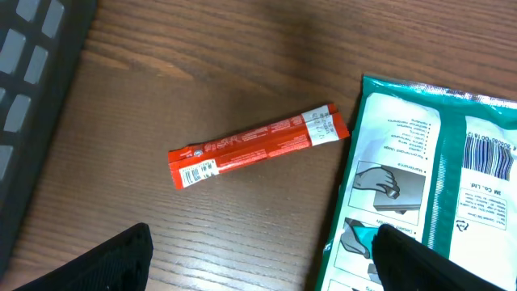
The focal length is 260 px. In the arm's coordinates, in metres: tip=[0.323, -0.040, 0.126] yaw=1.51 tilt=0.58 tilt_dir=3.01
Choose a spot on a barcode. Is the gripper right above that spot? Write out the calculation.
Barcode: at (487, 157)
Going straight down, the gripper lands at: (251, 202)
Error right in the image ~ 0.184 m
Error up in the image ~ 0.040 m
Image right, in the arm's axes = (cos(yaw), sin(yaw)) = (cos(1.51), sin(1.51)) = (0.061, 0.998)
Image up, in the arm's axes = (-sin(yaw), cos(yaw)) = (-0.998, 0.061)
Move = error right * image right + error up * image up = 0.184 * (0.061, 0.998) + 0.040 * (-0.998, 0.061) = (-0.029, 0.186) m
Goal = tip + move = (0.323, -0.040) + (-0.029, 0.186) = (0.294, 0.146) m
Length of the move = sqrt((-0.029)**2 + 0.186**2) = 0.188 m
Lined up (within 0.02 m)? 0.188 >= 0.02, so no
